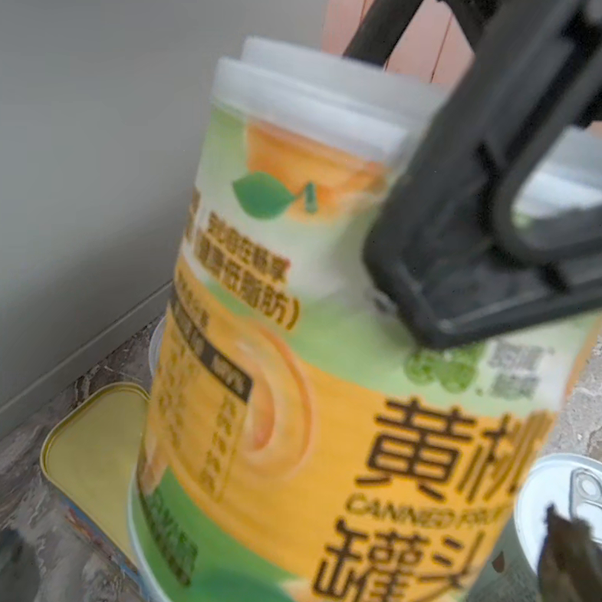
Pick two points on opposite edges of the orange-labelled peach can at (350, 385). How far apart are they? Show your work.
Actual size ≈ 6.1 cm
Endpoints: (162, 345), (549, 428)
Size in pixels = sqrt((549 - 162)^2 + (428 - 345)^2) = 396 px
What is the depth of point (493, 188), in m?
0.054
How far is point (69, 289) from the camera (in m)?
0.270
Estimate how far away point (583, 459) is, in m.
0.245
